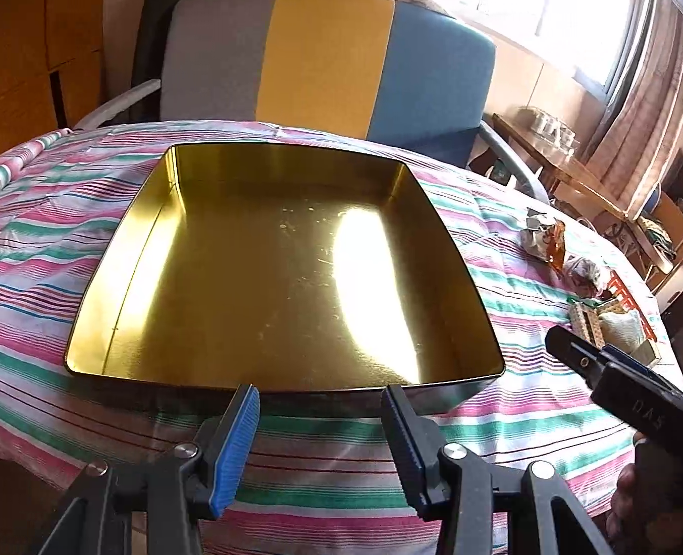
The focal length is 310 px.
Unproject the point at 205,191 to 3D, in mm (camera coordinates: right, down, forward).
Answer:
(-151, -100, 317)

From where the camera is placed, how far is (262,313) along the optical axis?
0.748 ft

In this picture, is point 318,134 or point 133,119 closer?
point 318,134

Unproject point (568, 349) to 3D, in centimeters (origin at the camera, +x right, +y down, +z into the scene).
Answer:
(11.9, 3.4, 12.7)

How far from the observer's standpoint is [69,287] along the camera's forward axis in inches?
7.91

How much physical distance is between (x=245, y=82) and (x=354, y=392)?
40.48 inches

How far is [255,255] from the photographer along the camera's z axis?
0.874 ft

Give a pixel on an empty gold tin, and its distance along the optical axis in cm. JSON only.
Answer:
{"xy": [275, 269], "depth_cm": 26.0}

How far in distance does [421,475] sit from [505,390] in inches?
7.83

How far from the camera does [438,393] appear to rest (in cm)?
16.7

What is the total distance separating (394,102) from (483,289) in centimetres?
81.3

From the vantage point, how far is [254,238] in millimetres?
281

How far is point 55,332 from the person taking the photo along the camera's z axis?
0.560ft

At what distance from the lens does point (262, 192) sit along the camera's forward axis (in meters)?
0.331

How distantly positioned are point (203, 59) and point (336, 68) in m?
0.443

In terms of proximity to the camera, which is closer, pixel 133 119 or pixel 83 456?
pixel 83 456

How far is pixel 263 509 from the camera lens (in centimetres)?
13.8

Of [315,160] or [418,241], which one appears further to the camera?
[315,160]
